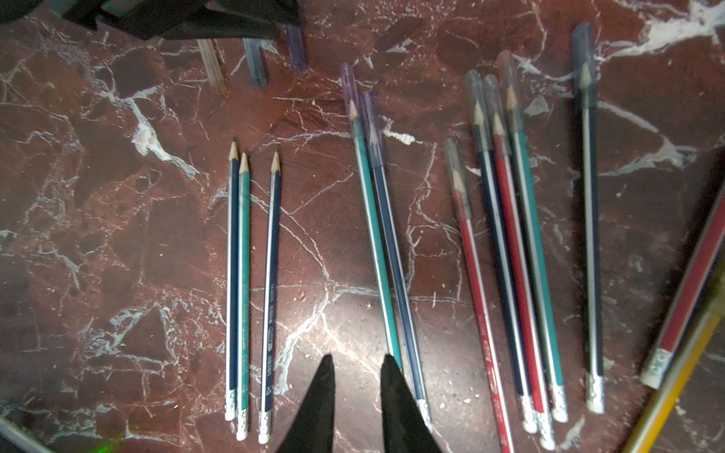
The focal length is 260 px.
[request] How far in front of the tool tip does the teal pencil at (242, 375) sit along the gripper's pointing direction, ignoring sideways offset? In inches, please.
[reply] 2.0
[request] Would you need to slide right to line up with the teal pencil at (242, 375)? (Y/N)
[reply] N
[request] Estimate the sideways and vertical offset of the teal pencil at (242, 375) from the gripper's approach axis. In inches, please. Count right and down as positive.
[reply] (-3.1, 3.0)
